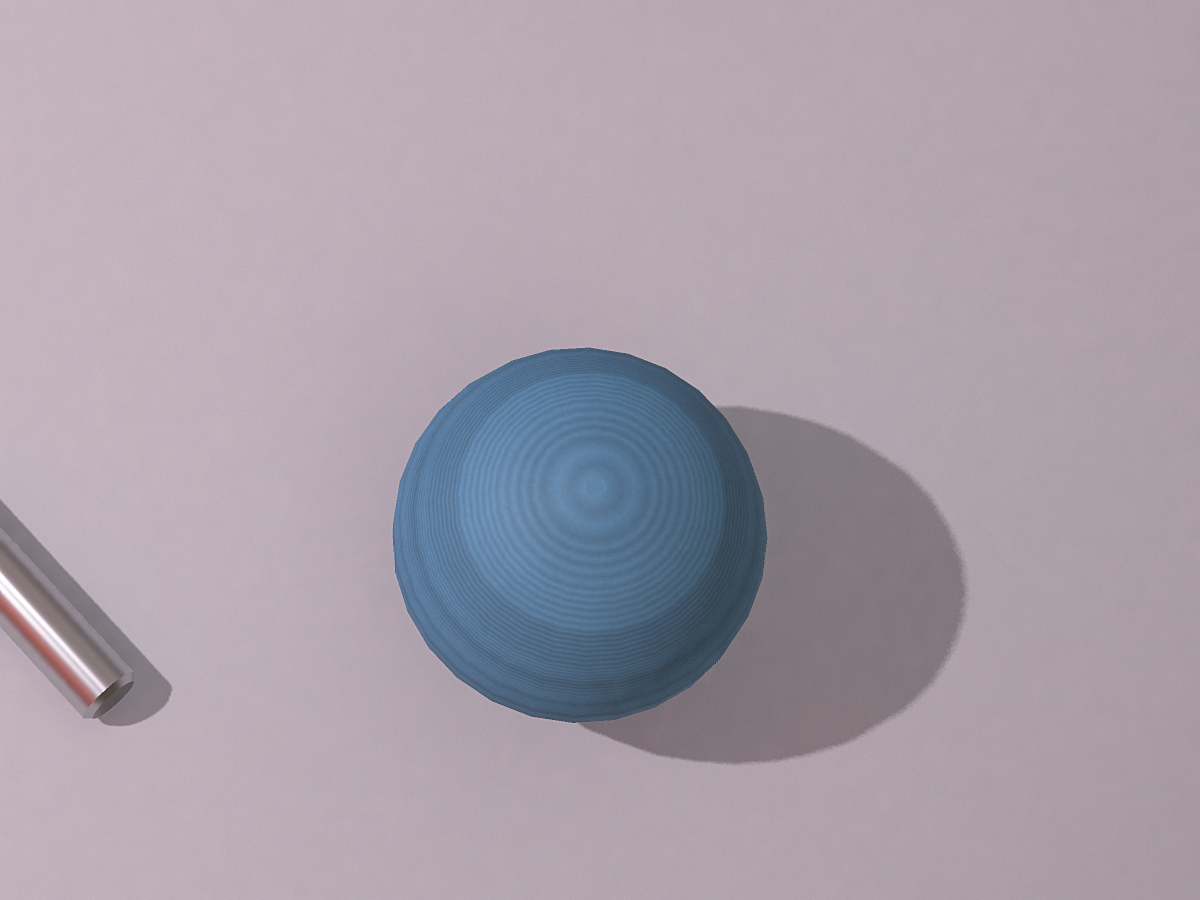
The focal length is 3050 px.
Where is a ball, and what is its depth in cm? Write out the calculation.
Pixel: (579, 535)
Opposite edges: (475, 689), (682, 379)
Apparent span = √((682 - 475)² + (689 - 379)²) = 373 px
Actual span ≈ 5.5 cm
Distance = focal length × actual span / apparent span = 3050 × 5.5 / 373 = 45.0 cm
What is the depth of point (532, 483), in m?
0.44
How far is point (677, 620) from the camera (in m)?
0.44
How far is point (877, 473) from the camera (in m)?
0.50
